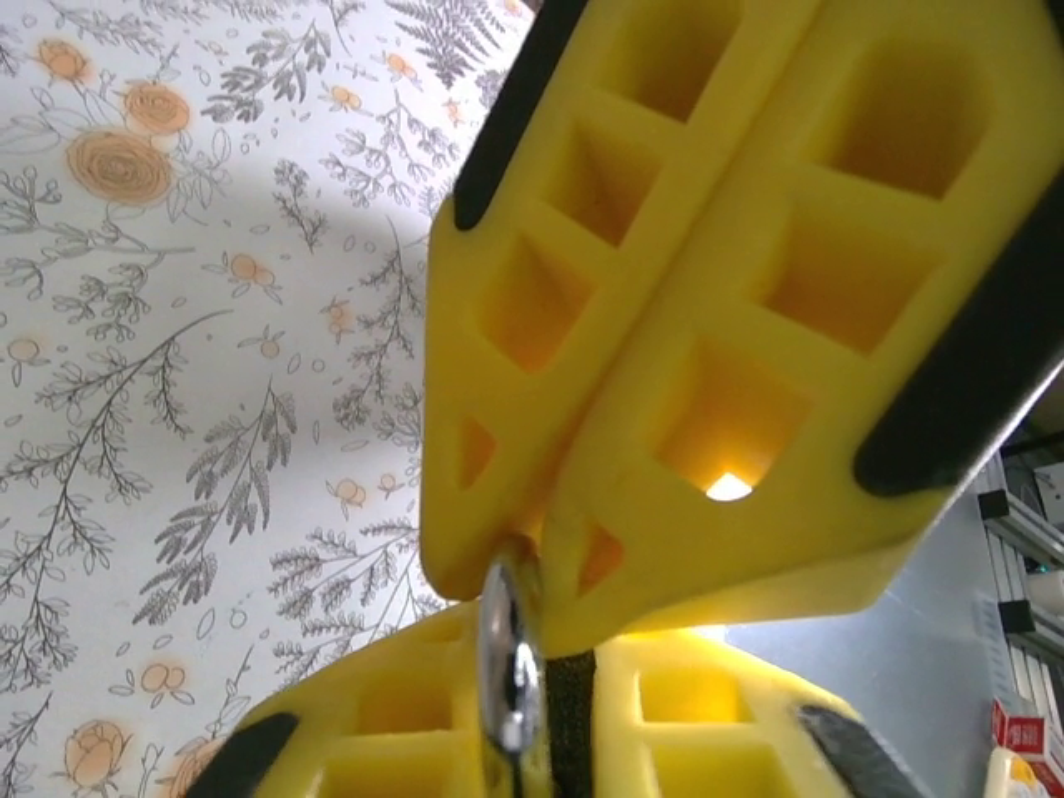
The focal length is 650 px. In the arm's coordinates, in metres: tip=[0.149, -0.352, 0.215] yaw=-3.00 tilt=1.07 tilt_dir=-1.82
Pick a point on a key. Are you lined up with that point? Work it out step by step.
Key: pixel (507, 657)
Going straight down, the gripper lands at: (247, 706)
Offset right in the image ≈ -0.023 m (as if seen from straight overhead; perspective puts the point's pixel right of the landing spot)
Offset up in the image ≈ -0.007 m (as if seen from straight overhead; perspective puts the point's pixel above the landing spot)
Image right, in the arm's axes = (cos(yaw), sin(yaw)) = (cos(-3.00), sin(-3.00)) = (-0.990, -0.141)
Image up, in the arm's axes = (-sin(yaw), cos(yaw)) = (0.141, -0.990)
Move = offset right · image right + offset up · image up = -0.023 · (-0.990, -0.141) + (-0.007) · (0.141, -0.990) = (0.022, 0.010) m
New position = tip + move = (0.149, -0.352) + (0.022, 0.010) = (0.171, -0.342) m
Distance to move = √(0.022² + 0.010²) = 0.024 m
Lined up (within 0.02 m)? 0.024 ≥ 0.02, so no
